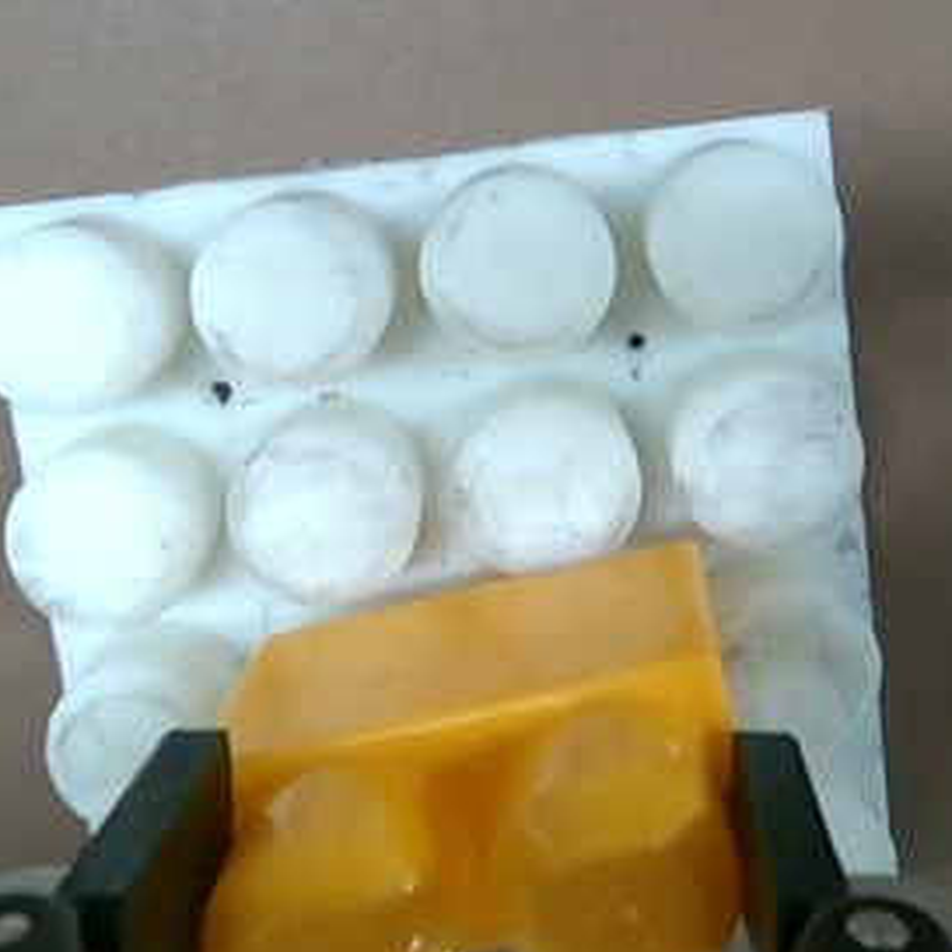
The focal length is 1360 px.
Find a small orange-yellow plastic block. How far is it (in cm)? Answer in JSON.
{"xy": [477, 768], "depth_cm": 14.6}
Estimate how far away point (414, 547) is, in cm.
20.4
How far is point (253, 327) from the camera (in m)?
0.188
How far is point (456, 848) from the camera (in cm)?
14.4
